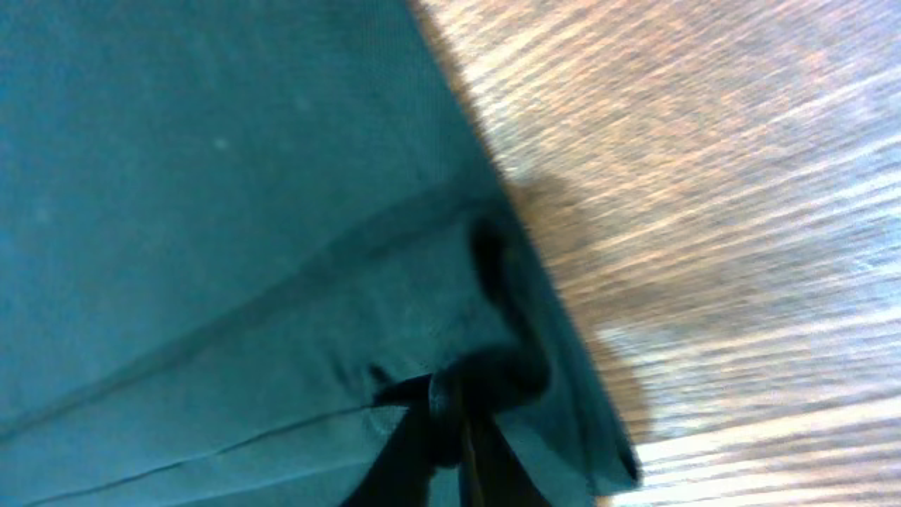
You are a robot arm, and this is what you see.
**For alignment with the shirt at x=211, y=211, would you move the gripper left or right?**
left

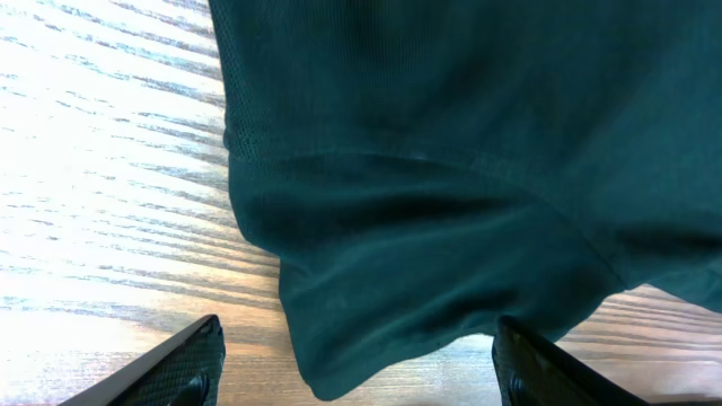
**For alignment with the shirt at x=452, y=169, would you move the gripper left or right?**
right

